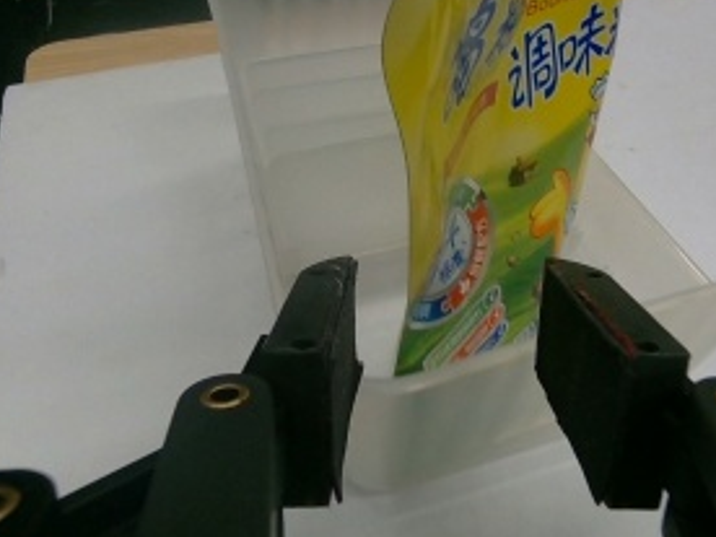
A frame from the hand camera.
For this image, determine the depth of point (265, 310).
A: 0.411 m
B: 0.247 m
B
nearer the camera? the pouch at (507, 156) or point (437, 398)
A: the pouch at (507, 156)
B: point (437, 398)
B
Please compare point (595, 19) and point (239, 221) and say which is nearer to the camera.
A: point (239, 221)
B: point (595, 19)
B
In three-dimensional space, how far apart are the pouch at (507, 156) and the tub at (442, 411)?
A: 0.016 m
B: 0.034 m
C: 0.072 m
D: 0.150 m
C
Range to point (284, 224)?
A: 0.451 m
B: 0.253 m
B
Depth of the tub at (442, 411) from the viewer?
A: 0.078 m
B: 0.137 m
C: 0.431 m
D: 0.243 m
B
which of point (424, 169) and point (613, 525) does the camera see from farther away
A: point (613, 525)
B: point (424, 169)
A
